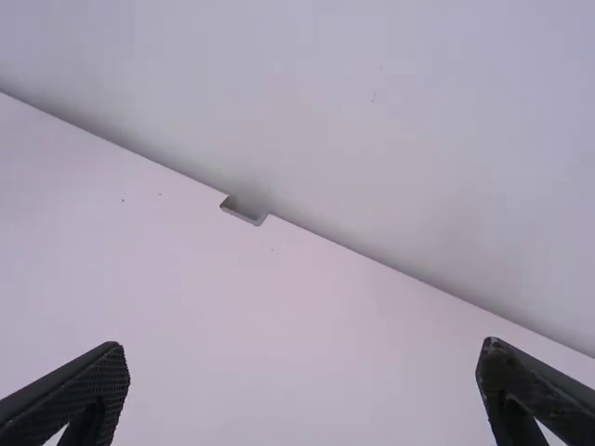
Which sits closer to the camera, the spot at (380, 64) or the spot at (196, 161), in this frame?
Going with the spot at (380, 64).
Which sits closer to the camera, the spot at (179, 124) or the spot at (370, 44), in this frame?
Going with the spot at (370, 44).
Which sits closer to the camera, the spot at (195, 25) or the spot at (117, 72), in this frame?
Going with the spot at (195, 25).
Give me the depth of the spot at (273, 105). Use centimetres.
Somewhere near 43.9 cm.
